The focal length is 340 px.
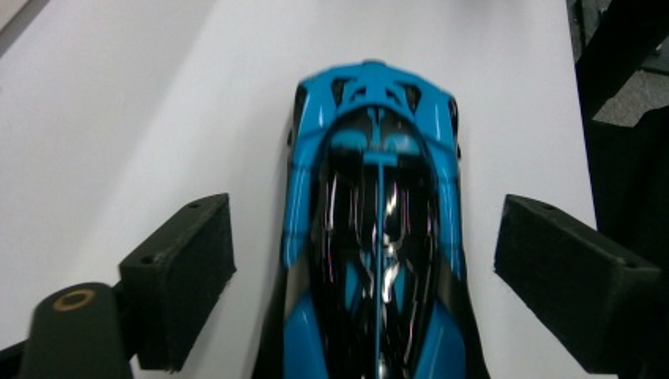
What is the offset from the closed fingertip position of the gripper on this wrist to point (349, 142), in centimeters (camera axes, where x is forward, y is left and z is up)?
(1.2, 0.4, 2.5)

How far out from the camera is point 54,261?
0.132 metres

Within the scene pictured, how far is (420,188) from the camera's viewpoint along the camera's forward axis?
119mm

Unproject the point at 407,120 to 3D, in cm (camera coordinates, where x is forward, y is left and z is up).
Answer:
(13.3, -2.8, 2.7)

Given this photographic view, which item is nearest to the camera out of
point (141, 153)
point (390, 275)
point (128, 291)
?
point (128, 291)

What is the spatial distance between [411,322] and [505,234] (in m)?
0.038

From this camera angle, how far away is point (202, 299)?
0.079 metres

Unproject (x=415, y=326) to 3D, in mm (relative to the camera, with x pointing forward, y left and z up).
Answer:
(102, -24, -41)

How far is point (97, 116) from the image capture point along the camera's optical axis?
158 mm

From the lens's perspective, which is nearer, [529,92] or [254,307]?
[254,307]

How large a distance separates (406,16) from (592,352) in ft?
0.595

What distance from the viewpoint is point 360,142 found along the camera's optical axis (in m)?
0.125

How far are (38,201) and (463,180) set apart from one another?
18.1 centimetres

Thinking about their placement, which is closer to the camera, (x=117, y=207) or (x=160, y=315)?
(x=160, y=315)

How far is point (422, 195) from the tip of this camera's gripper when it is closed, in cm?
2.2

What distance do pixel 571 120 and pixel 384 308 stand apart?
0.141m

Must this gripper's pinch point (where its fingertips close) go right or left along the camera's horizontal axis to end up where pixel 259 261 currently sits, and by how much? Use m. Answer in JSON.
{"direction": "left", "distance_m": 0.039}

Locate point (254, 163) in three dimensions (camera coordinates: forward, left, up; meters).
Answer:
(0.152, 0.035, 0.012)

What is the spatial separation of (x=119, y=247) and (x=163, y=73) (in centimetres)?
8.8

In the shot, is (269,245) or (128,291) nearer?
(128,291)

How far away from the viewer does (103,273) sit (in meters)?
0.131

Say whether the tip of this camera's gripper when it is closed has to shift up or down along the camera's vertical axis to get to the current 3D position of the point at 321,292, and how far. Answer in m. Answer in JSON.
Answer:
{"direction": "down", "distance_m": 0.025}

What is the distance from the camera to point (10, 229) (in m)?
0.136

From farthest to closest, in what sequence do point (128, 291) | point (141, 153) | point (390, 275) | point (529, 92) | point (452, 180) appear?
point (529, 92) → point (141, 153) → point (452, 180) → point (390, 275) → point (128, 291)

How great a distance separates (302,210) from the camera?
120 millimetres

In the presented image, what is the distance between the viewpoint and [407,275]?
107 mm

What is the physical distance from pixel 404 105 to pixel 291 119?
2.15 inches
